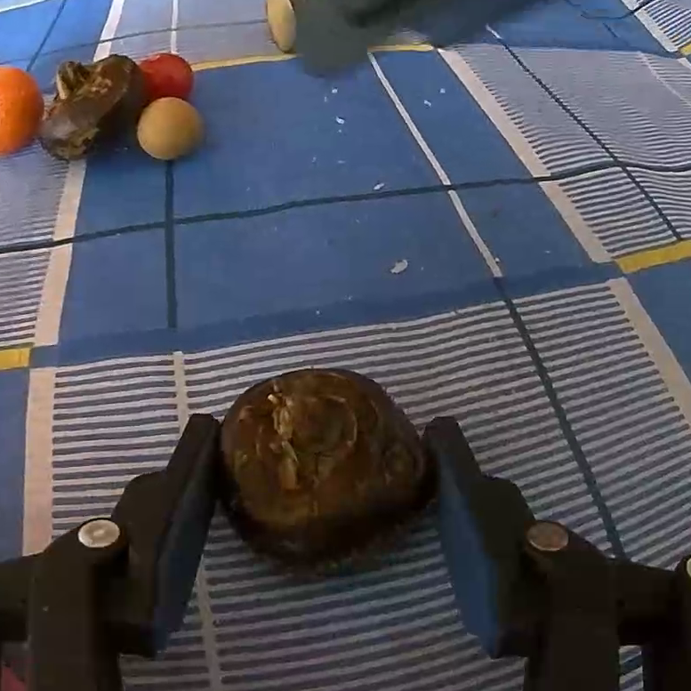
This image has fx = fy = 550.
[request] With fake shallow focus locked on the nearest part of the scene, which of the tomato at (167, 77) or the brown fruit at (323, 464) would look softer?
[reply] the tomato
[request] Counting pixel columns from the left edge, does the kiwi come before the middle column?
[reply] yes
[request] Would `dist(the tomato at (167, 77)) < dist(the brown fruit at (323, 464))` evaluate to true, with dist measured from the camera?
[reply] no
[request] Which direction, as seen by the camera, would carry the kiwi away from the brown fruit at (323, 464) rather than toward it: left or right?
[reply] left
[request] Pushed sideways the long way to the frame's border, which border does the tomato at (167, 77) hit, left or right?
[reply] right
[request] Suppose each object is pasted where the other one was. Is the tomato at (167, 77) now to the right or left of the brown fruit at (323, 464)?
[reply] right
